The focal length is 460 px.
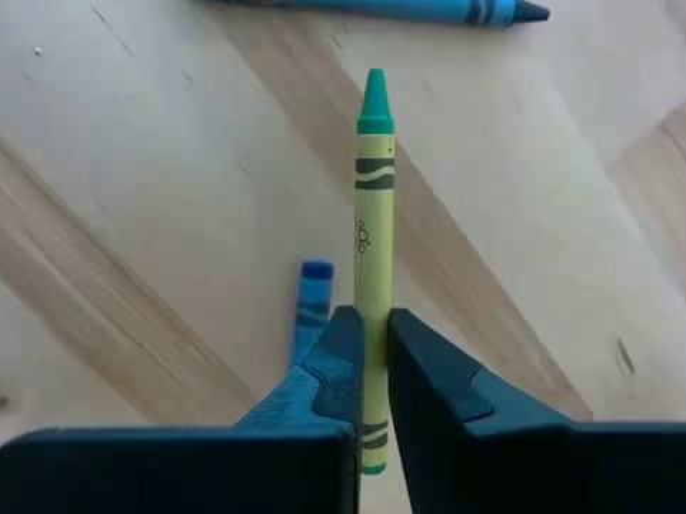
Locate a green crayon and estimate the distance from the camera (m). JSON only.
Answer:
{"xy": [372, 214], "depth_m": 0.098}

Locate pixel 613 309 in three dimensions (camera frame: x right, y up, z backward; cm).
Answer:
(8.1, -1.6, -13.9)

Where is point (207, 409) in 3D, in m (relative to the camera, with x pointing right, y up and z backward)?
(-0.037, -0.041, -0.126)

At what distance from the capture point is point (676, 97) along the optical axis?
133mm

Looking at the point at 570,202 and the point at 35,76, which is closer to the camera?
the point at 35,76

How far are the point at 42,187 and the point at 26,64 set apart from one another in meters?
0.03

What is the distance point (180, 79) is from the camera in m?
0.11

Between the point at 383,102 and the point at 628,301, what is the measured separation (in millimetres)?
99

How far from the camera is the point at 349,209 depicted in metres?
0.12

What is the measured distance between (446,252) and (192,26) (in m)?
0.09

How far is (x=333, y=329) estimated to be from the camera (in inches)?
3.66

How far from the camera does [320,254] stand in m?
0.12

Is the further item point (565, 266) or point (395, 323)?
point (565, 266)

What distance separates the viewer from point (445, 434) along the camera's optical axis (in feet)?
0.22

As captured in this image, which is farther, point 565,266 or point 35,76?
point 565,266

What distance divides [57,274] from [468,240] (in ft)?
0.35

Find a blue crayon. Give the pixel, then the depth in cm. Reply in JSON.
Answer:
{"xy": [312, 299], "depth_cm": 12.2}

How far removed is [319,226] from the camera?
124mm

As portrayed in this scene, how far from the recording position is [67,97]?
11.2cm
